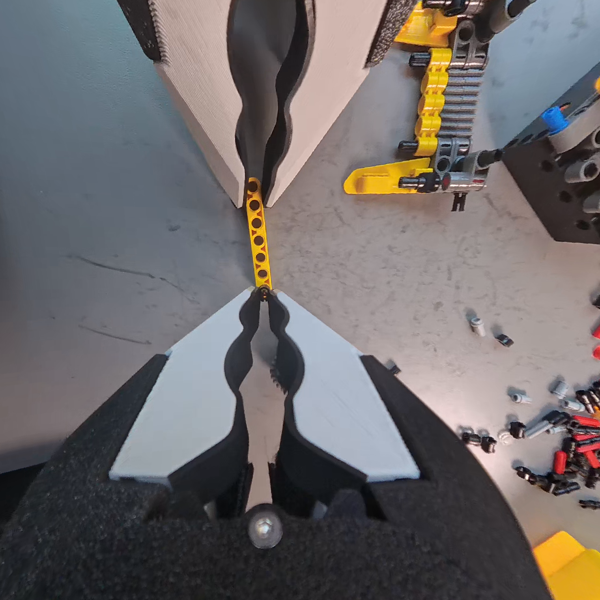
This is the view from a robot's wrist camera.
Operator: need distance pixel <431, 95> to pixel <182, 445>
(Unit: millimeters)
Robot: roughly 166 millimeters
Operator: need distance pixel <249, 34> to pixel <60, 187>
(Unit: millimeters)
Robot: roughly 107 millimeters
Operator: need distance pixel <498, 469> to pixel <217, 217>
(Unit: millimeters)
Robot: roughly 236 millimeters
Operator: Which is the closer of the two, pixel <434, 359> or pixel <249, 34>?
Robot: Should be pixel <249, 34>.
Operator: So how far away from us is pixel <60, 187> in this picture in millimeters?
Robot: It's about 142 millimeters away.
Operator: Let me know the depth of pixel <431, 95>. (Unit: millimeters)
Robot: Somewhere near 149 millimeters.
